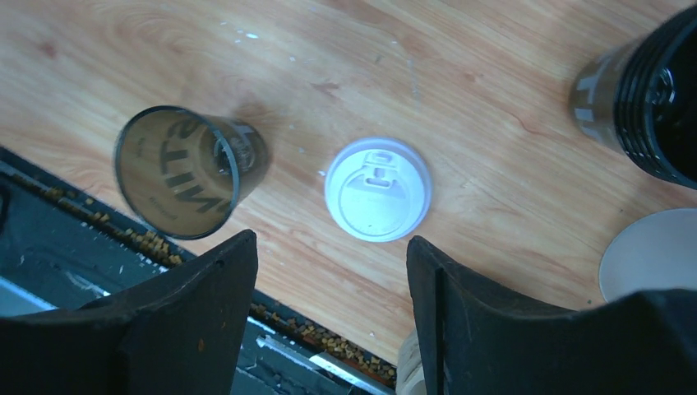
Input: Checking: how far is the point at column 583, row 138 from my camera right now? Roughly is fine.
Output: 27 cm.
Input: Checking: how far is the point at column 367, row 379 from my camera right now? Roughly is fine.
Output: 37 cm.
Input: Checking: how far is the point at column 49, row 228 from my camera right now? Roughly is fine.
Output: 37 cm.
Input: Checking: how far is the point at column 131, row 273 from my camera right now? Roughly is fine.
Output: 37 cm.
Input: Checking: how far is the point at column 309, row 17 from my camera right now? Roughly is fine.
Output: 28 cm.
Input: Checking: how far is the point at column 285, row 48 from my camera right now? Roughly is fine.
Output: 29 cm.
